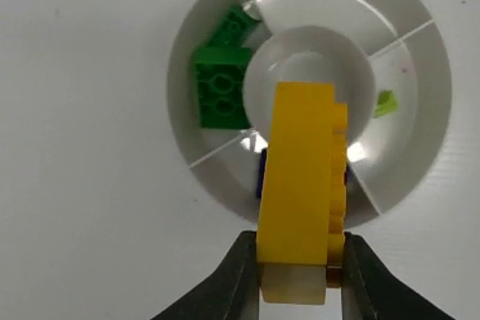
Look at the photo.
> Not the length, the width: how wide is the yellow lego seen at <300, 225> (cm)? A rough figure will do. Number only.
2
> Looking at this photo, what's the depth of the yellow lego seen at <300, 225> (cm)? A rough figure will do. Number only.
13
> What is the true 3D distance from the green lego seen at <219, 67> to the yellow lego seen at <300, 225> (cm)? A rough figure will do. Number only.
18
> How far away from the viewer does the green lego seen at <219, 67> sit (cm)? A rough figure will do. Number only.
29
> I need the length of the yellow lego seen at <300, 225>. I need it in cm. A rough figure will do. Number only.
7
